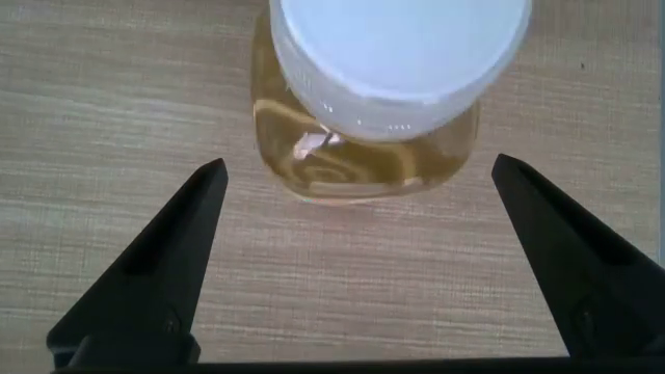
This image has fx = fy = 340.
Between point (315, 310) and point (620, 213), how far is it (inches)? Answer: I get 8.3 inches.
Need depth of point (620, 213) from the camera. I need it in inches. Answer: Approximately 8.7 inches.
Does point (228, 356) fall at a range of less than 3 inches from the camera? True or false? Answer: False
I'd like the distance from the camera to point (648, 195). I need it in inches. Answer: About 8.8 inches.
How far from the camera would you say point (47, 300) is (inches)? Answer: Its depth is about 7.8 inches.
